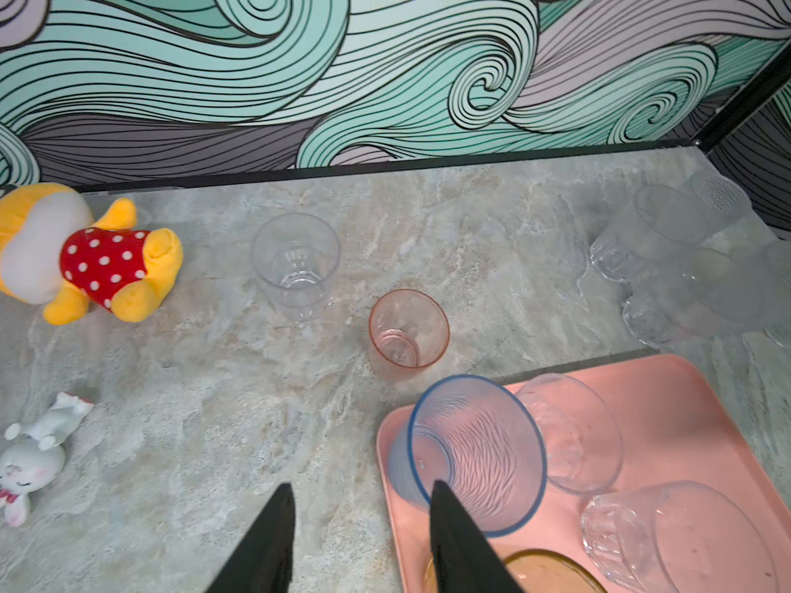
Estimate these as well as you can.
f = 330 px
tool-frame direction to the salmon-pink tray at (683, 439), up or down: down
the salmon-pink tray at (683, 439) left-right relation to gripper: right
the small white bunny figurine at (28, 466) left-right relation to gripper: left
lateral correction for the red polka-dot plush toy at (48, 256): left
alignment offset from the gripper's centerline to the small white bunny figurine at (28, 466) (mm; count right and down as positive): [-267, 141]
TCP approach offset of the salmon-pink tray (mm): 190
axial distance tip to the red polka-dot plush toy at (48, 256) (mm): 246
